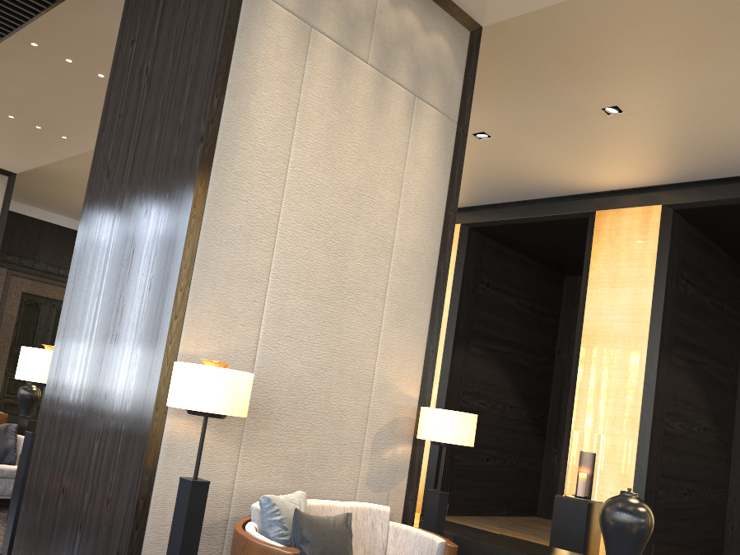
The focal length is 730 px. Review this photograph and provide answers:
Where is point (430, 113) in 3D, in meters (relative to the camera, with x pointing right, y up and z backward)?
(0.42, 1.13, -5.14)

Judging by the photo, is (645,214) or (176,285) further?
(645,214)

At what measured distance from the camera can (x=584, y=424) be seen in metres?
8.60

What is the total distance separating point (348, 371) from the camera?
450cm

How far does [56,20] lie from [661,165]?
6.21 metres

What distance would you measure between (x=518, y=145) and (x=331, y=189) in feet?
14.0

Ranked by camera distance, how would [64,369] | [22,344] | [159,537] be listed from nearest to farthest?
[159,537] → [64,369] → [22,344]

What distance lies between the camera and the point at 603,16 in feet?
18.3

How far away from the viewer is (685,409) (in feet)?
29.0

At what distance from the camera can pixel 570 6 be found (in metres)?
5.52

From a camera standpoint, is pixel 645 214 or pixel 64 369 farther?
pixel 645 214

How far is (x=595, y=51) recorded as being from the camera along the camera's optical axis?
19.8ft

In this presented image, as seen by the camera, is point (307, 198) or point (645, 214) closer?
point (307, 198)

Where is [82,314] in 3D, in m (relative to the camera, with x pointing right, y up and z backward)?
(-1.68, -0.22, -4.26)

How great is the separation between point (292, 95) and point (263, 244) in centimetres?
88

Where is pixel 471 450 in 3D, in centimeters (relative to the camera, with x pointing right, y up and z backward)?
(149, -254, -1057)

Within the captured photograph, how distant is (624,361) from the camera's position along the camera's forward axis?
8.47 metres

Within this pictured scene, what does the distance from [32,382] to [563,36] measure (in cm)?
467

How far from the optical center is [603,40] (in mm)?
5879

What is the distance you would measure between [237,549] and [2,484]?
353cm

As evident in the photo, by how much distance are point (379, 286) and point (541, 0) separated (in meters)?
2.29

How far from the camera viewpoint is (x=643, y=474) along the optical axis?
26.3 ft

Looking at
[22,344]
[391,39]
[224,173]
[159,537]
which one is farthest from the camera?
[22,344]
